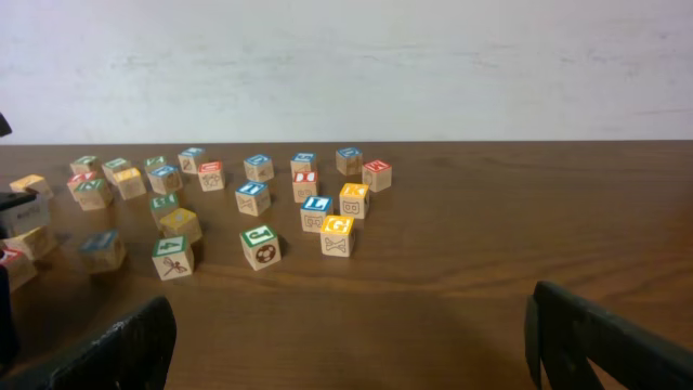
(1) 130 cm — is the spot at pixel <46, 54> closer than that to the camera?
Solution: Yes
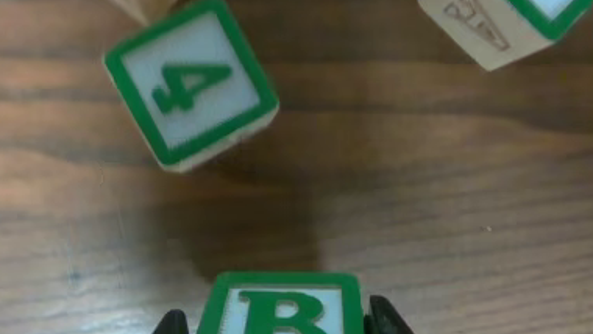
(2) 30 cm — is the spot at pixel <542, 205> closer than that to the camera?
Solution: Yes
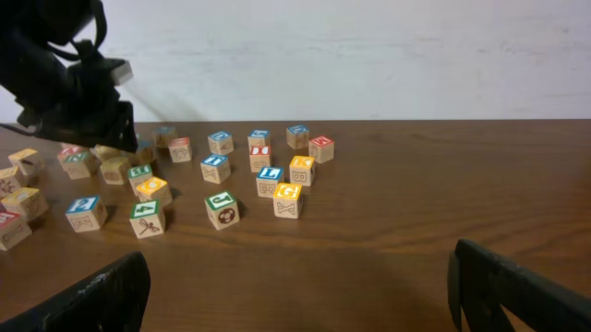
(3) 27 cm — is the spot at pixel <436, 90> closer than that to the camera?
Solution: No
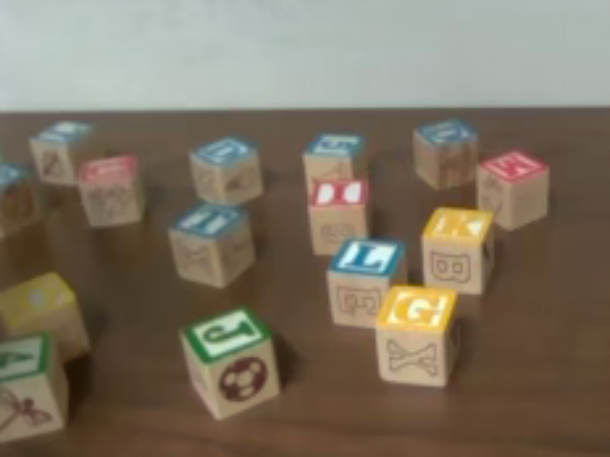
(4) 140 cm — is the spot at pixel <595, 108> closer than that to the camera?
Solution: Yes
